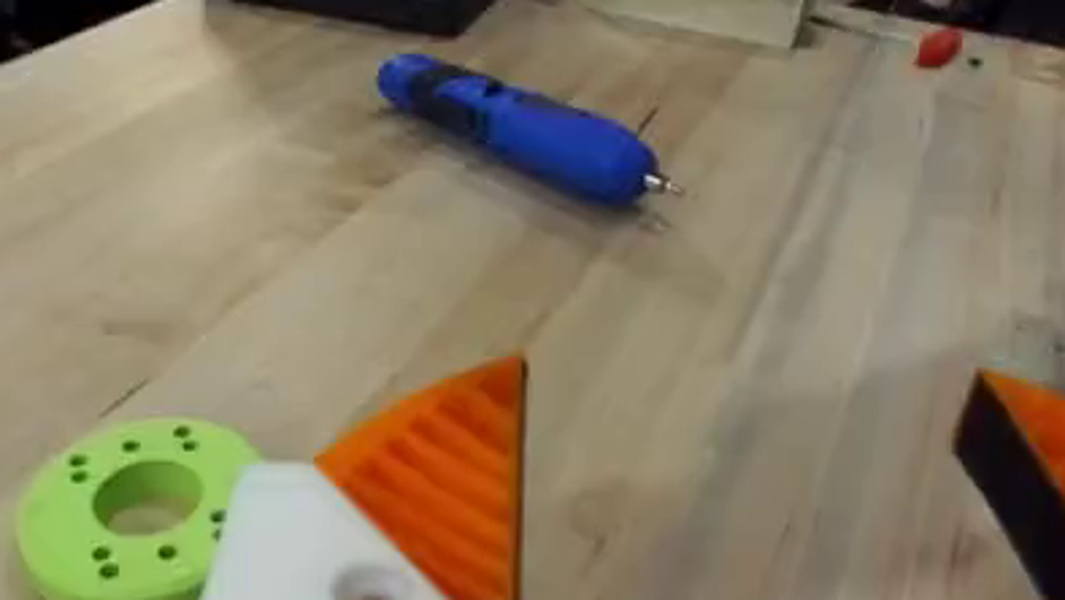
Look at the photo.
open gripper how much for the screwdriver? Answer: ~44 mm
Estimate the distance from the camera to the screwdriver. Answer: ~572 mm
